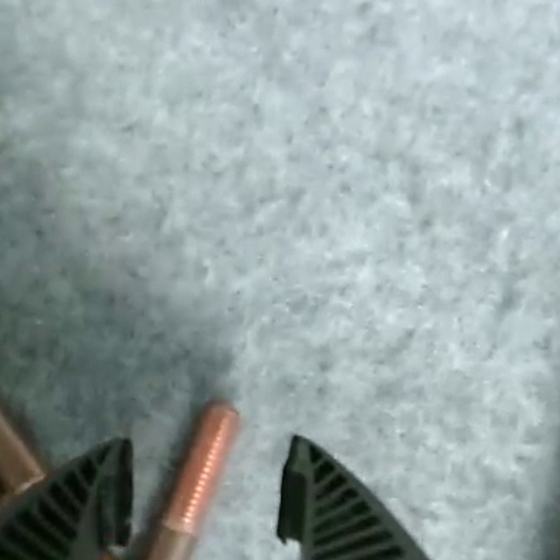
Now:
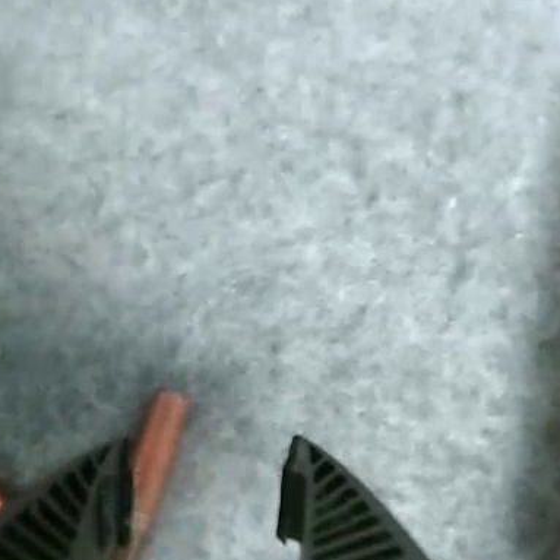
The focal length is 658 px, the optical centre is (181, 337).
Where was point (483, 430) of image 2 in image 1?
[518, 457]
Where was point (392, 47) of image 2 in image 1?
[456, 70]
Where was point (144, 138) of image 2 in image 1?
[208, 153]
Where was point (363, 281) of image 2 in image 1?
[412, 305]
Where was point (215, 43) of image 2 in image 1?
[281, 59]
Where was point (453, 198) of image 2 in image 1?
[506, 226]
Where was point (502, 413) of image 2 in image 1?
[537, 441]
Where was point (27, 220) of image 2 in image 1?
[92, 230]
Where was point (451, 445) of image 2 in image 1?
[486, 469]
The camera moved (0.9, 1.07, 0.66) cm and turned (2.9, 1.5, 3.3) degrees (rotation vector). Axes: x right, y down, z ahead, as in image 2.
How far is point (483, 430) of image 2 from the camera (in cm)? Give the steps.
Match in image 1: (518, 457)
Lens distortion: small
Without the rotation = (518, 457) rotated by (-2.9, -1.5, -3.3) degrees = (507, 471)
Shift in y = 471 - 430 = 41 px
Pixels from centre = 471 - 337 = 134 px
Depth = (focal length * move down - pixels from centre * move ahead) / shift = (658 * 1.07 - 134 * 0.66) / 41 = (704.06 - 88.44) / 41 = 615.62 / 41 = 15.0 cm
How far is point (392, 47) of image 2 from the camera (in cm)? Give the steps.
Match in image 1: (456, 70)
Lens distortion: small
Without the rotation = (456, 70) rotated by (-2.9, -1.5, -3.3) degrees = (417, 96)
Shift in y = 96 - 47 = 49 px
Pixels from centre = 96 - 337 = -241 px
Depth = (focal length * move down - pixels from centre * move ahead) / shift = (658 * 1.07 - (-241) * 0.66) / 49 = (704.06 - (-159.06)) / 49 = 863.12 / 49 = 17.6 cm
